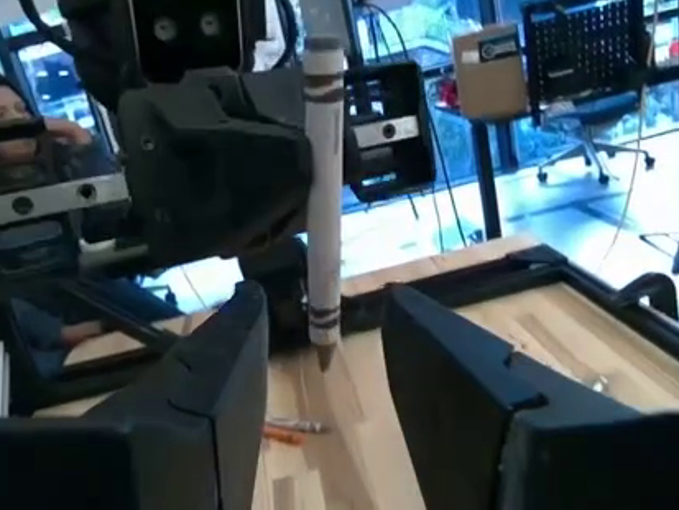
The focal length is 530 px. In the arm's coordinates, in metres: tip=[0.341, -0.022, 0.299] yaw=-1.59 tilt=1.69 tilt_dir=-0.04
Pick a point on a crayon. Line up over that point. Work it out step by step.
Crayon: at (319, 199)
Where the gripper would land: below the picture
Gap right in the picture ≈ 0.001 m
Gap up in the picture ≈ 0.029 m
Picture right, in the arm's axes = (cos(yaw), sin(yaw)) = (cos(-1.59), sin(-1.59)) = (-0.019, -1.000)
Picture up, in the arm's axes = (-sin(yaw), cos(yaw)) = (1.000, -0.019)
Move = gap right · picture right + gap up · picture up = 0.001 · (-0.019, -1.000) + 0.029 · (1.000, -0.019) = (0.029, -0.002) m
Target = tip + move = (0.341, -0.022) + (0.029, -0.002) = (0.370, -0.024) m
Length of the move = √(0.029² + (-0.002)²) = 0.029 m
Lined up before the move (within 0.02 m)? 0.029 ≥ 0.02, so no
